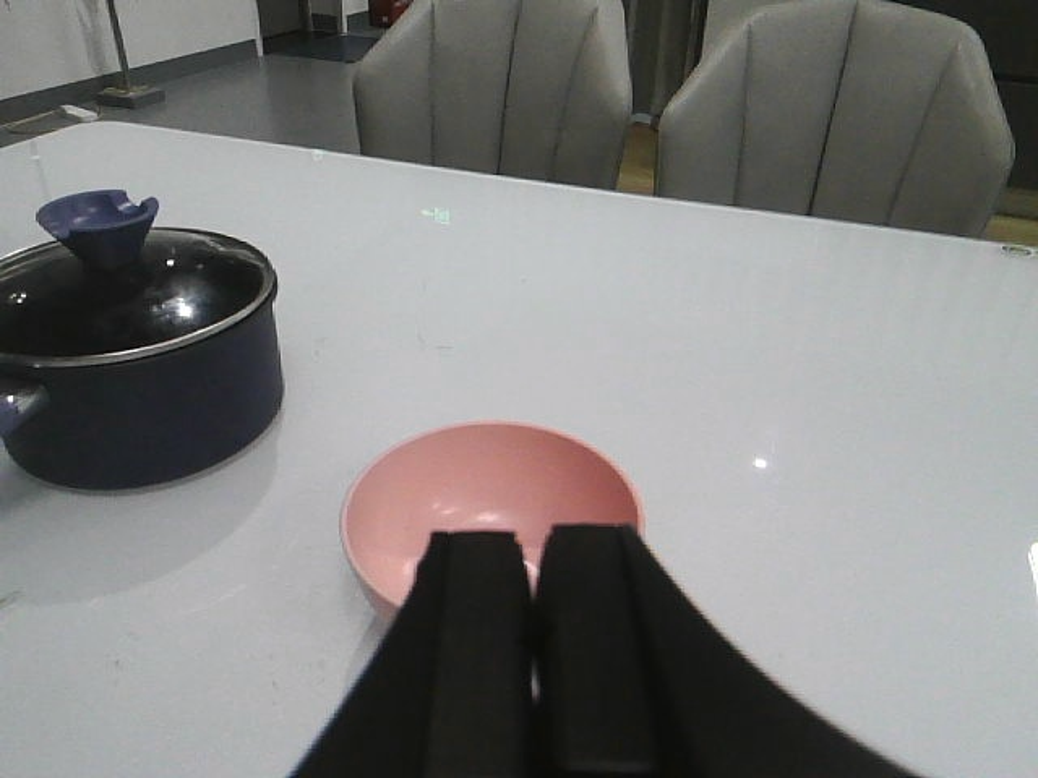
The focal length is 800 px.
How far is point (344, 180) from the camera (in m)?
0.913
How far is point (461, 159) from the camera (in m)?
1.445
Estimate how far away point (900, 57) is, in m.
1.157
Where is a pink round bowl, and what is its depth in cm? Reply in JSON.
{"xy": [524, 478], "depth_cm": 41.7}
